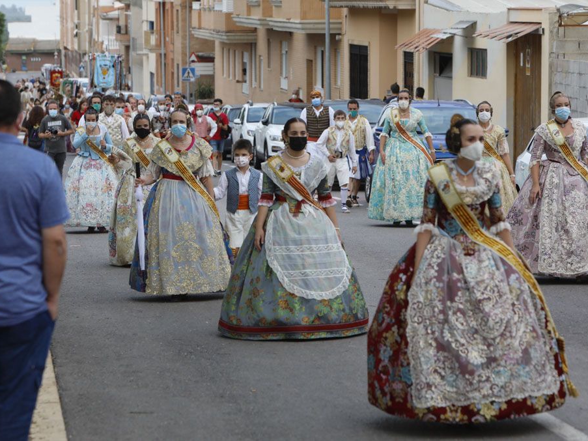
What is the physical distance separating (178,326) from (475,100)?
2190 cm

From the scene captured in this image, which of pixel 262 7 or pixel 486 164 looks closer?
pixel 486 164

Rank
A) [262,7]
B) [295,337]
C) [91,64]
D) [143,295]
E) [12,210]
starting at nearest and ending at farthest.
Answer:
1. [12,210]
2. [295,337]
3. [143,295]
4. [262,7]
5. [91,64]

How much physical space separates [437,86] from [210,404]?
2821cm

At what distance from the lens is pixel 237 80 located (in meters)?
59.4

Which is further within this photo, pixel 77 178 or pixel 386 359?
pixel 77 178

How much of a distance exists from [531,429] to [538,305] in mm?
646

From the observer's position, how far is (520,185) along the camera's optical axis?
16088 mm

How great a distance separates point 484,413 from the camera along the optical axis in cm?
644

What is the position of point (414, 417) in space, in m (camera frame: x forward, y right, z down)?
(6.53, 0.60, 0.98)

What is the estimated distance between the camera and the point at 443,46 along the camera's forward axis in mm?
34116

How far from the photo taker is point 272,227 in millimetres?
9610

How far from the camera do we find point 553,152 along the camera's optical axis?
40.6ft

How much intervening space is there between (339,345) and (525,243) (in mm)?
3845

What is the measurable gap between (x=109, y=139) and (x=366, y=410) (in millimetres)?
10751

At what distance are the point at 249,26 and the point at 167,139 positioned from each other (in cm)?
4058

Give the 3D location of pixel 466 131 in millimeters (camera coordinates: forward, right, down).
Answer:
(7045, 929, -481)

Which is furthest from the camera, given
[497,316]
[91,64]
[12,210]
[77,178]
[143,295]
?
[91,64]

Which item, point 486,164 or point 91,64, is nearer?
point 486,164

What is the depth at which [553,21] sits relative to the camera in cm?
2585

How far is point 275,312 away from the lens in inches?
373

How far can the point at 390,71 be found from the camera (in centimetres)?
3865

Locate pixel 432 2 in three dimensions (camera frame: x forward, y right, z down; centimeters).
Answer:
(3459, 365, -577)
